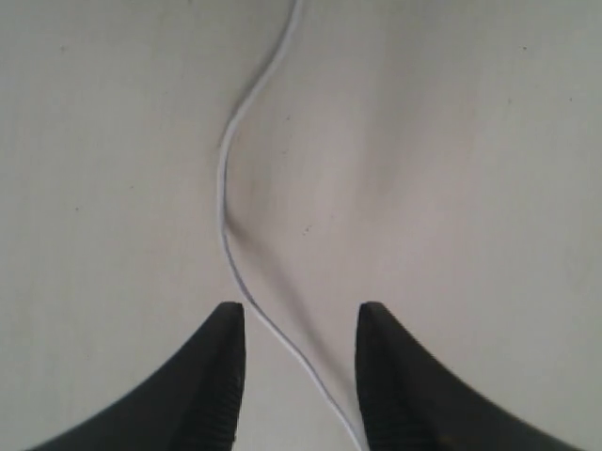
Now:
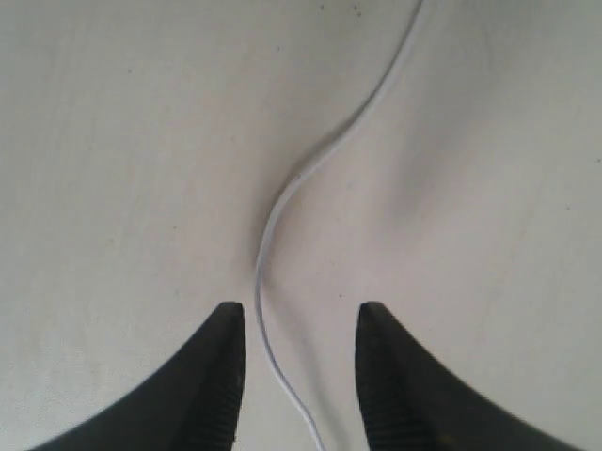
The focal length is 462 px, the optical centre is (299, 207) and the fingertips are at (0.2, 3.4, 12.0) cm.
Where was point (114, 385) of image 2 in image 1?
[103, 354]
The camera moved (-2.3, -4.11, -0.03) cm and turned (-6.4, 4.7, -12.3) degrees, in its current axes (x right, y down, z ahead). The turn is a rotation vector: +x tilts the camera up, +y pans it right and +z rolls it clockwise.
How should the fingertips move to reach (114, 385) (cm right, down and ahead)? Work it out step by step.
In image 1: (103, 354)
Lens distortion: small
With the camera's turn undone = (103, 354) rotated by (6.4, -4.7, 12.3) degrees = (40, 255)
Parallax in y = 255 - 385 = -130 px
Pixels from centre = 255 - 207 = 48 px
Depth = (focal length * move down - pixels from centre * move ahead) / parallax = (462 * (-4.11) - 48 * (-0.03)) / (-130) = (-1898.82 - (-1.44)) / (-130) = -1897.38 / (-130) = 14.6 cm
Right of the camera = (x - centre x) * depth / focal length = (114 - 299) * 14.6 / 462 = -5.8 cm
Down from the camera = (y - centre y) * depth / focal length = (385 - 207) * 14.6 / 462 = 5.6 cm
Offset = (right, down, depth) - fingertips = (-5.8, 5.6, 14.6) - (0.2, 3.4, 12.0) = (-6.0, 2.2, 2.6) cm
Between the fingers? no
